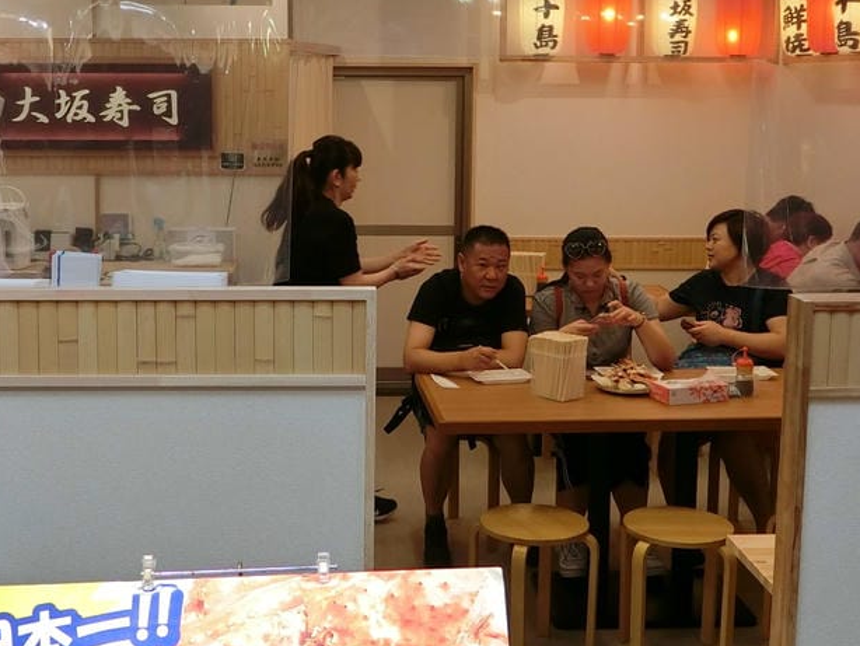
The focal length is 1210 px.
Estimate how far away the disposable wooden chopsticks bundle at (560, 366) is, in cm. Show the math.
Opposite edges: (556, 330), (556, 401)
Real span ≈ 24.7 cm
Apparent span = 401 − 330 = 71 px
Depth = focal length × real span / apparent span = 1210 × 24.7 / 71 = 420.9 cm
